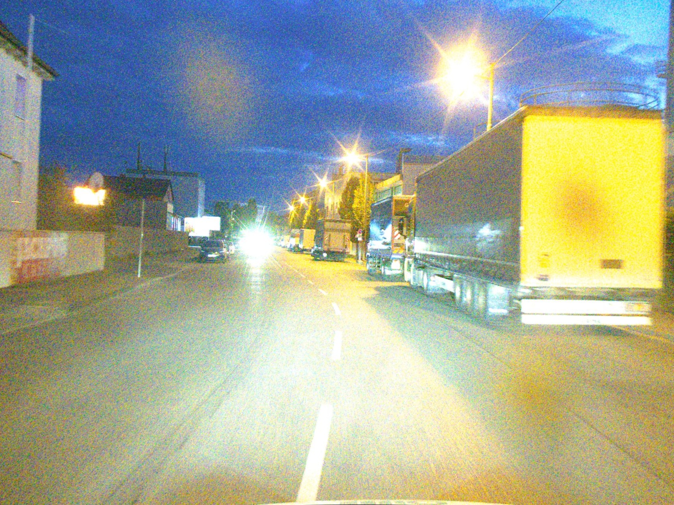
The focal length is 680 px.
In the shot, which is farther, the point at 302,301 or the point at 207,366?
the point at 302,301

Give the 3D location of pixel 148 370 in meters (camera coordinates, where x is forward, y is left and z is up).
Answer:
(8.43, 2.31, -1.39)

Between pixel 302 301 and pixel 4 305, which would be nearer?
pixel 4 305

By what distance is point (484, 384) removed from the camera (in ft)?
25.2

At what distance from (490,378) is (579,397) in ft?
4.08

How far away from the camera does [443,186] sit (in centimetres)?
2039

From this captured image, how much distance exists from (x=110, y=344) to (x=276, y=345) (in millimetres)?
2571

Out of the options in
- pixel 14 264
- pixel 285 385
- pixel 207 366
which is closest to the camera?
pixel 285 385

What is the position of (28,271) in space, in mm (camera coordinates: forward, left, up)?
(19591, 8764, -507)

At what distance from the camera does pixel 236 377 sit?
8.06m

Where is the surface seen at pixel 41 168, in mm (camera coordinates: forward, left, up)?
(28718, 12320, 3326)

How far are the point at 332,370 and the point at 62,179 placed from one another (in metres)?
23.8

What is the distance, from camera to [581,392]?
7292 millimetres

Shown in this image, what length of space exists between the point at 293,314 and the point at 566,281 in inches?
238

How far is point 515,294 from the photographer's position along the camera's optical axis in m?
13.2

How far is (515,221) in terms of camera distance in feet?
40.8

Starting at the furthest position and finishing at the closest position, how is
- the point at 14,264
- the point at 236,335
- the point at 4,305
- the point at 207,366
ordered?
1. the point at 14,264
2. the point at 4,305
3. the point at 236,335
4. the point at 207,366

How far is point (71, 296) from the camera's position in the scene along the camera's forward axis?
1754 centimetres

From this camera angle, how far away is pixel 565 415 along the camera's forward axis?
6278 millimetres

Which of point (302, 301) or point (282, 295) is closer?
point (302, 301)

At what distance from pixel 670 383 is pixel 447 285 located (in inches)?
462

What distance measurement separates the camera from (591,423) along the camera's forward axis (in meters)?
5.97

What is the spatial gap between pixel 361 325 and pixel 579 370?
5.42 metres
